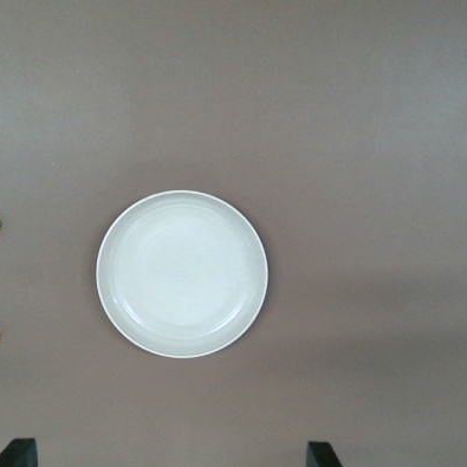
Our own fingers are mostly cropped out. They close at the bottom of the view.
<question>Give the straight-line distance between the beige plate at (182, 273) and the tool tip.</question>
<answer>Approx. 15.5 inches</answer>
